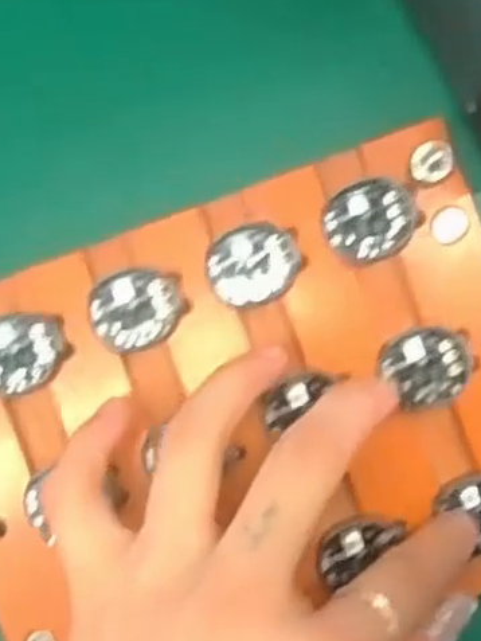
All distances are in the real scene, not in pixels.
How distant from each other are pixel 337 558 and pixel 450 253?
0.10 metres

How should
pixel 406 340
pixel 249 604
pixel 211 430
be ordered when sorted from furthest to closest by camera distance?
pixel 406 340 > pixel 211 430 > pixel 249 604

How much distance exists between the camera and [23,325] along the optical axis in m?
0.29

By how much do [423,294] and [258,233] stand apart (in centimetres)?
5.7

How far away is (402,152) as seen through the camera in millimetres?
296

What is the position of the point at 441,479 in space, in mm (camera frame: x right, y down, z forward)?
(65, 52, 292)

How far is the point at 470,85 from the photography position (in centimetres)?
30.8

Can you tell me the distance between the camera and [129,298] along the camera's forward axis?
0.964 ft

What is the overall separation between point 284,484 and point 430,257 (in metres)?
0.10

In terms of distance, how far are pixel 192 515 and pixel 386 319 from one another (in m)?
0.10

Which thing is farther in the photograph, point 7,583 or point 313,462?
point 7,583

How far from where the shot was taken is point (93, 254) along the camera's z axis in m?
0.30

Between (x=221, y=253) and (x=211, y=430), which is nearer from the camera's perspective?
(x=211, y=430)

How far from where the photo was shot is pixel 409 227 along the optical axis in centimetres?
29.4

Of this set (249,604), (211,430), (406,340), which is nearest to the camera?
(249,604)

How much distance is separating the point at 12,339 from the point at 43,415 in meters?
0.03

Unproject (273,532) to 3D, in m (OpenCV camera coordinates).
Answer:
(0.008, 0.054, 0.229)

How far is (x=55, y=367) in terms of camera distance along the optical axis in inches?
11.56

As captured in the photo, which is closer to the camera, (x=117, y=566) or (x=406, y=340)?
(x=117, y=566)

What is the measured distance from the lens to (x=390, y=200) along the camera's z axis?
0.29m

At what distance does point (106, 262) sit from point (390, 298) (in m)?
0.09

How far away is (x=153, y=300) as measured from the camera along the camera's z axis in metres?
0.29

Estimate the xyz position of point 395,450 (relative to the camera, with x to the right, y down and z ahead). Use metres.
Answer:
(0.050, 0.042, 0.293)
